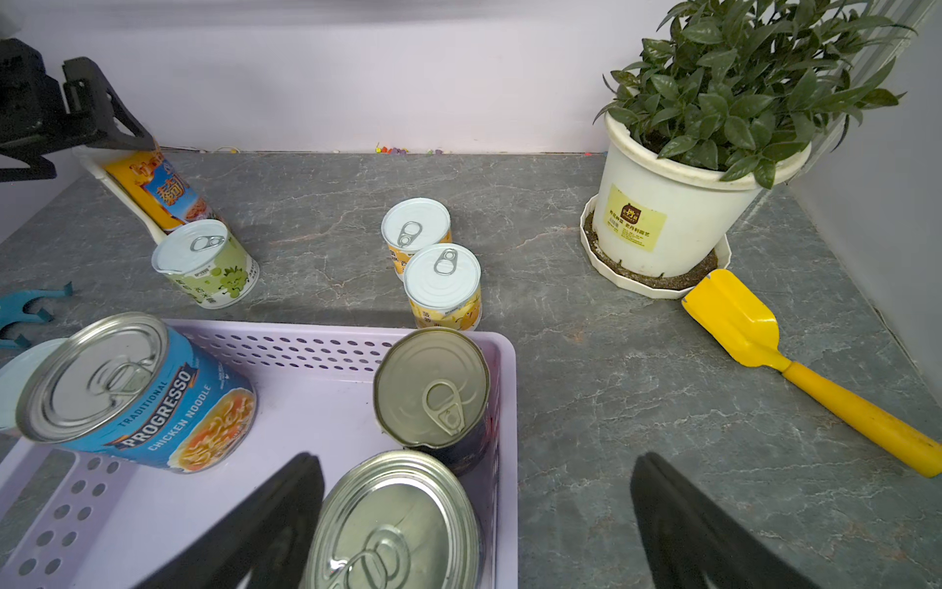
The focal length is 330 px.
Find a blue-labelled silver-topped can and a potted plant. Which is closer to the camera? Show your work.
Blue-labelled silver-topped can: pixel (433, 406), depth ≈ 20.0 cm
Potted plant: pixel (727, 96), depth ≈ 24.4 cm
Compare the depths: 20.0 < 24.4
Answer: blue-labelled silver-topped can
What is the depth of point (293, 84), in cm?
49.0
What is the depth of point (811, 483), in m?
0.261
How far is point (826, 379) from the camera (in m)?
0.287
